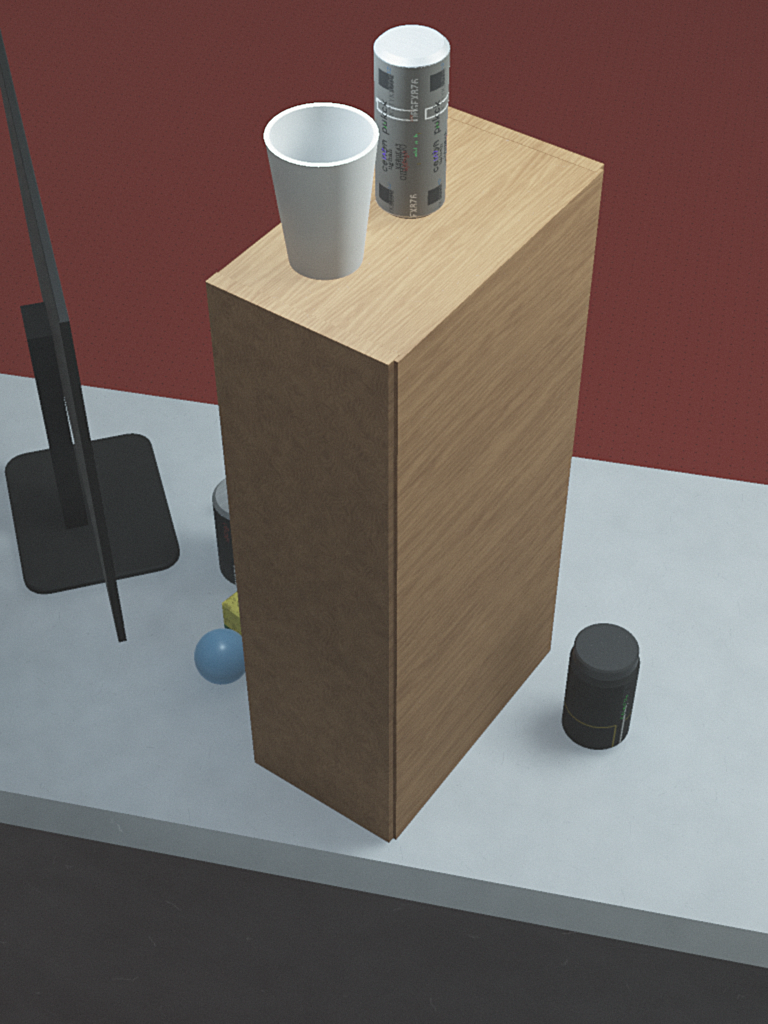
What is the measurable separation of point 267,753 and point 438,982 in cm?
65.5

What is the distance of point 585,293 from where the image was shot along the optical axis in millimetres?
1339

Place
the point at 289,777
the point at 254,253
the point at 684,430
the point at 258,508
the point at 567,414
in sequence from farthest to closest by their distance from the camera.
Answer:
1. the point at 684,430
2. the point at 289,777
3. the point at 567,414
4. the point at 258,508
5. the point at 254,253

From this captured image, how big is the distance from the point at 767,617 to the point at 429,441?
65.0 centimetres

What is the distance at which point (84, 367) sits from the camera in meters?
3.331

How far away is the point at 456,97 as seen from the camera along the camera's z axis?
13.276ft

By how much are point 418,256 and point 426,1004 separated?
531 millimetres

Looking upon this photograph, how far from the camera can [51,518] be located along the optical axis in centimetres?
180.1

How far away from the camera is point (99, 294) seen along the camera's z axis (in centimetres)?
349.9

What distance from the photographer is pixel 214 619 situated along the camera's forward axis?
1711mm

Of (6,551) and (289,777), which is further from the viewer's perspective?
(6,551)

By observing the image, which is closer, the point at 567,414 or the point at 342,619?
the point at 342,619

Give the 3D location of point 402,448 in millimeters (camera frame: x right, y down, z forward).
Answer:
(13, -46, 1166)

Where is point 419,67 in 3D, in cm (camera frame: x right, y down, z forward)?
(2.5, -30.7, 112.2)

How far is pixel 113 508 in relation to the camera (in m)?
1.812

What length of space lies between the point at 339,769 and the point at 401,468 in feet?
1.352

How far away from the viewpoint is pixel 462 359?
3.901 feet
